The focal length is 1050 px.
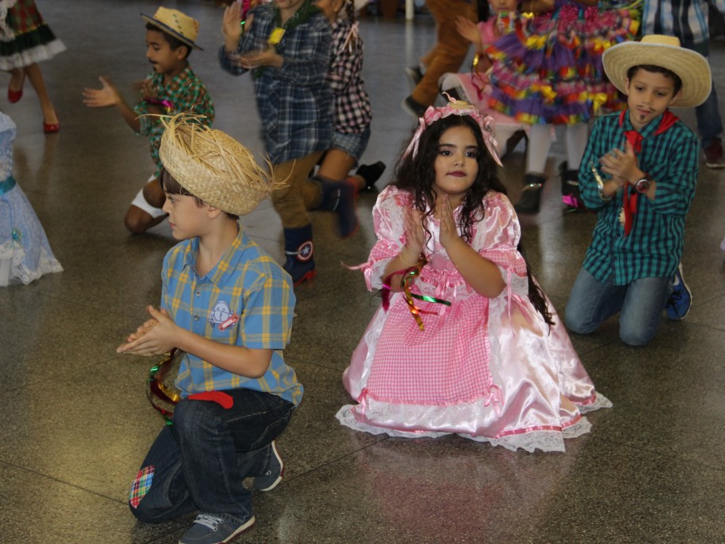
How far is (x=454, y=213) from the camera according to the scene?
361 centimetres

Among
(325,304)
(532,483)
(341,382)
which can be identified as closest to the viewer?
(532,483)

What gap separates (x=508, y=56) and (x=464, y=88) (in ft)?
2.00

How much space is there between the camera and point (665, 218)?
435 centimetres

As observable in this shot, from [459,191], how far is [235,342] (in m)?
1.03

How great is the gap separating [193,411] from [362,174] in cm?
415

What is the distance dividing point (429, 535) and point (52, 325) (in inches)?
91.6

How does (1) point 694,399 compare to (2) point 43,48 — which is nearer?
(1) point 694,399

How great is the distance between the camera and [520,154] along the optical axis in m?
7.85

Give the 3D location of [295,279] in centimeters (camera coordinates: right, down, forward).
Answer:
(-32, 3, 507)

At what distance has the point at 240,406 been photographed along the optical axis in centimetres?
287

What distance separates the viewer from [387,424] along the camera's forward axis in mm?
3545

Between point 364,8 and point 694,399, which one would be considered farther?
point 364,8

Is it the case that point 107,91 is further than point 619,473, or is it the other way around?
point 107,91

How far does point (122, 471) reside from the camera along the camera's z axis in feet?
10.9

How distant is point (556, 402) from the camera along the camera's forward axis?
11.6 ft

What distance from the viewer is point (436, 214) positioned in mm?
3593

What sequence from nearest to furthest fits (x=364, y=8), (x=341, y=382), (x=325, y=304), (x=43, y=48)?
(x=341, y=382)
(x=325, y=304)
(x=43, y=48)
(x=364, y=8)

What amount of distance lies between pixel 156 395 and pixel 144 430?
2.38 feet

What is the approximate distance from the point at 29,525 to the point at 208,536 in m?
0.55

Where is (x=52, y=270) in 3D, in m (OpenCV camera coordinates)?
(-1.58, -0.01, 5.34)

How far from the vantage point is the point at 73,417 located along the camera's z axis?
3691 millimetres

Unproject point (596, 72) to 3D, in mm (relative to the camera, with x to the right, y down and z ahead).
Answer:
(1413, -1202, 6313)
